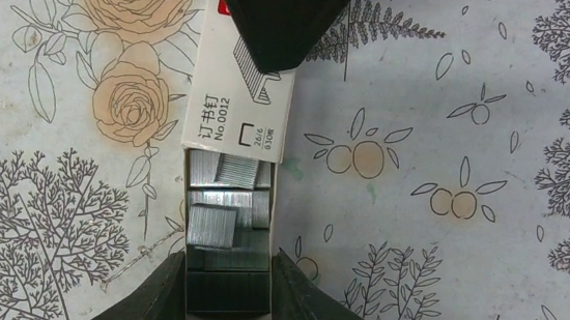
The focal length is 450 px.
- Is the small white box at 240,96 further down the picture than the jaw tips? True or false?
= False.
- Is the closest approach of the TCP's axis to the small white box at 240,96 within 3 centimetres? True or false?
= False.
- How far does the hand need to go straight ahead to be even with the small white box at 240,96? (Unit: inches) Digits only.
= 1.2
